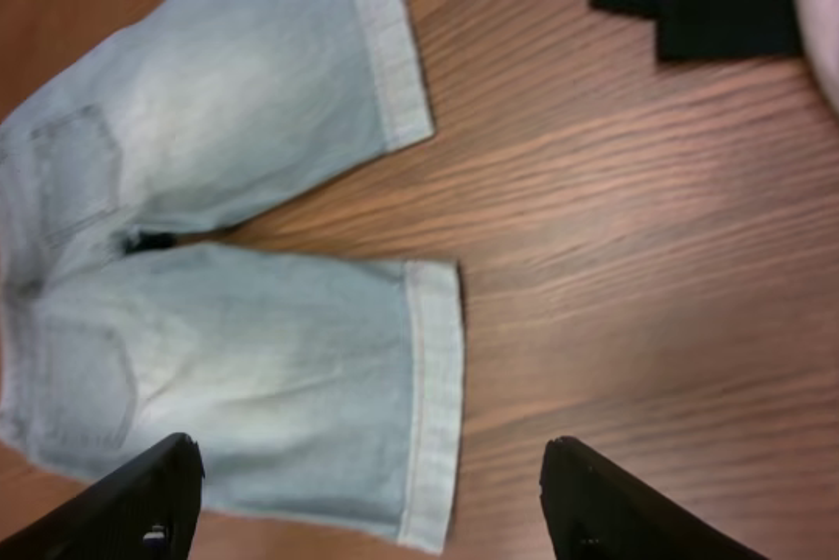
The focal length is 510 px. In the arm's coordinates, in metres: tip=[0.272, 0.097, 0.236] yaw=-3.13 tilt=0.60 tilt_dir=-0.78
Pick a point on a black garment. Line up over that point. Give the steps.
Black garment: pixel (707, 28)
Spot straight below the gripper: (540, 328)
Gap right in the image ~ 0.085 m
Gap up in the image ~ 0.165 m
Image right, in the arm's axes = (cos(yaw), sin(yaw)) = (cos(-3.13), sin(-3.13)) = (-1.000, -0.012)
Image up, in the arm's axes = (-sin(yaw), cos(yaw)) = (0.012, -1.000)
Move = gap right * image right + gap up * image up = 0.085 * (-1.000, -0.012) + 0.165 * (0.012, -1.000) = (-0.083, -0.166) m
Goal = tip + move = (0.272, 0.097) + (-0.083, -0.166) = (0.189, -0.069) m
Length of the move = sqrt((-0.083)**2 + (-0.166)**2) = 0.186 m
Lined up before moving (within 0.02 m)? 0.186 >= 0.02, so no
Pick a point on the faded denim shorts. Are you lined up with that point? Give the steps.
Faded denim shorts: pixel (283, 355)
Spot straight below the gripper: (540, 328)
Gap right in the image ~ -0.198 m
Gap up in the image ~ -0.034 m
Image right, in the arm's axes = (cos(yaw), sin(yaw)) = (cos(-3.13), sin(-3.13)) = (-1.000, -0.012)
Image up, in the arm's axes = (-sin(yaw), cos(yaw)) = (0.012, -1.000)
Move = gap right * image right + gap up * image up = -0.198 * (-1.000, -0.012) + (-0.034) * (0.012, -1.000) = (0.198, 0.036) m
Goal = tip + move = (0.272, 0.097) + (0.198, 0.036) = (0.470, 0.133) m
Length of the move = sqrt(0.198**2 + 0.036**2) = 0.201 m
Lined up (within 0.02 m)? 0.201 >= 0.02, so no
